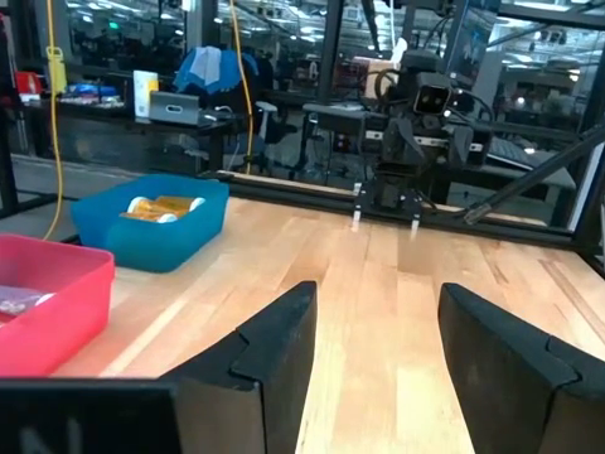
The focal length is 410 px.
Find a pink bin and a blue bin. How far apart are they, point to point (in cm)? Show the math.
Pink bin: at (33, 344), depth ~ 28.7 cm
Blue bin: at (151, 246), depth ~ 47.4 cm
Offset across the image ~ 6.4 cm
Depth offset = 47.4 - 28.7 = 18.7 cm
Distance = sqrt(offset across the image**2 + depth offset**2) = sqrt(6.4**2 + 18.7**2) = 19.8 cm
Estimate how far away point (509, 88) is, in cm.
287.1
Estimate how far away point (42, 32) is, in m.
2.164
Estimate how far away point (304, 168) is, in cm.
296.3
